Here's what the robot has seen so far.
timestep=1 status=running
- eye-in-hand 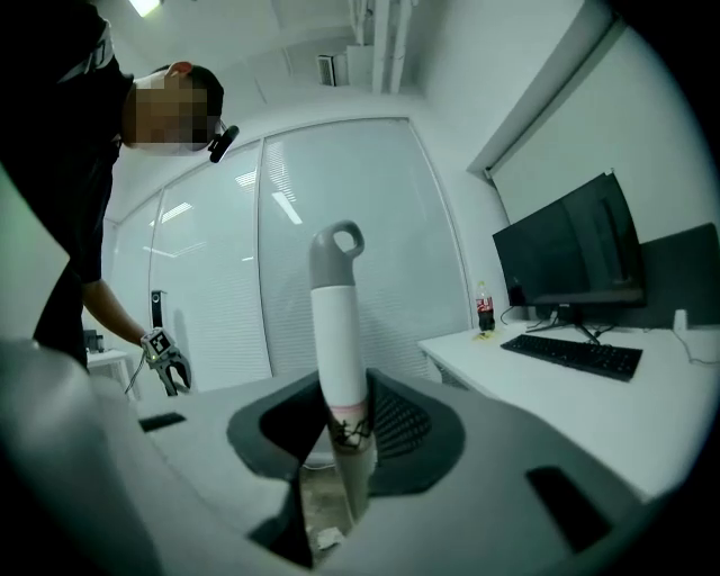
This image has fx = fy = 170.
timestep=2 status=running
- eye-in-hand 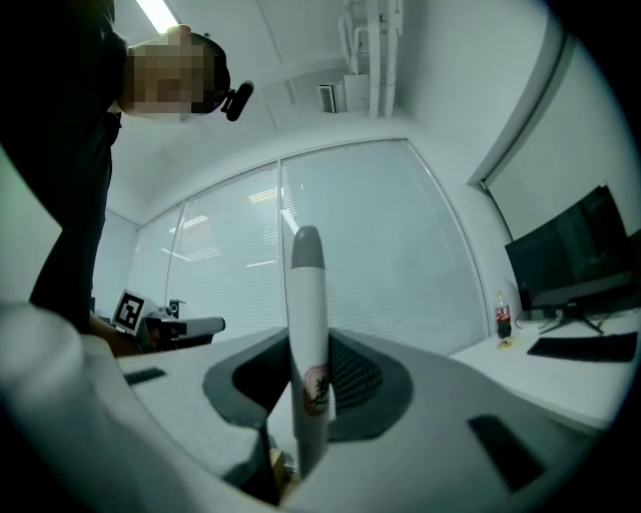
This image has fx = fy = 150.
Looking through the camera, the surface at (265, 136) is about 1.36 metres away.
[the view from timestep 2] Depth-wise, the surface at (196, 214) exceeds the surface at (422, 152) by 0.28 metres.
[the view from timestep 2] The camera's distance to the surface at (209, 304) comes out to 0.91 metres.
